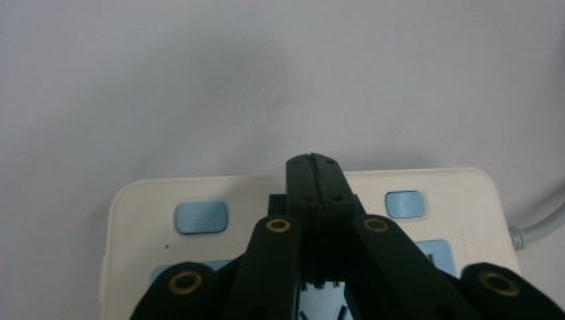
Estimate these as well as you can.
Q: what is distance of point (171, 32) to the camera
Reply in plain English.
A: Its depth is about 6 inches.
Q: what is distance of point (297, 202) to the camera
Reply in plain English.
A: Its depth is about 3 inches.
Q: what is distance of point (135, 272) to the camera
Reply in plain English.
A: Its depth is about 4 inches.
